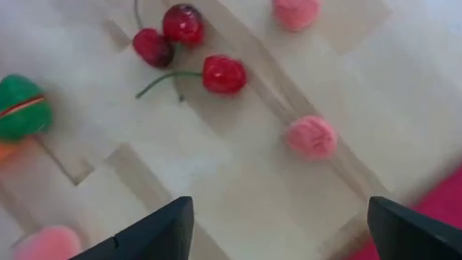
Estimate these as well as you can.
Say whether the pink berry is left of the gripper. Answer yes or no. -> no
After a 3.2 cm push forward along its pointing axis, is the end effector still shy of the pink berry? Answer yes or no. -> yes
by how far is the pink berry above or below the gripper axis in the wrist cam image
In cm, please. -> up by 0.7
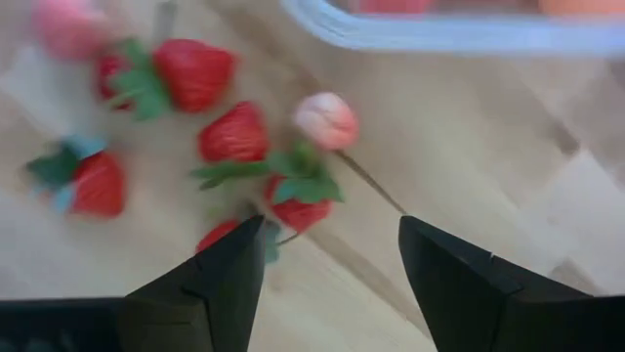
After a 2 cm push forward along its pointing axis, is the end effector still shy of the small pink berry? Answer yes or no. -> yes
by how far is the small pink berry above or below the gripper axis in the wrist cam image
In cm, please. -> up by 3.0
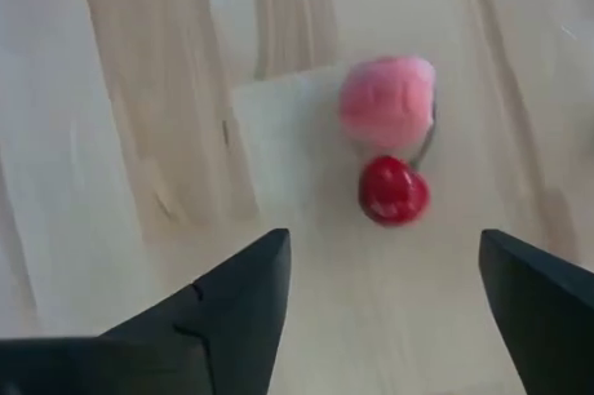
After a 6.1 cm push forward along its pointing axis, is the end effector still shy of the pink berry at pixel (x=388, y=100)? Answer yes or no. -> no
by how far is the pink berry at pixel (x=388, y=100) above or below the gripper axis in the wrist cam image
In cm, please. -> up by 3.2
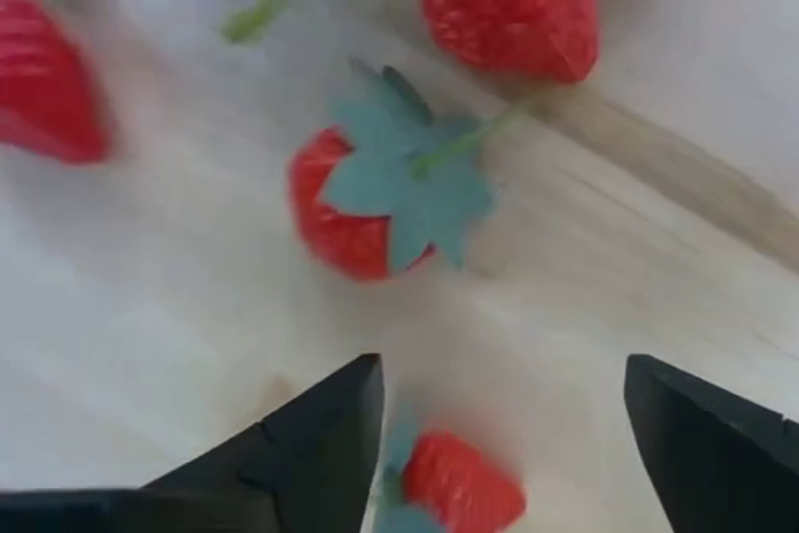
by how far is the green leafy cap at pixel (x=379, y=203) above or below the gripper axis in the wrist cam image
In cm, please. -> up by 3.6
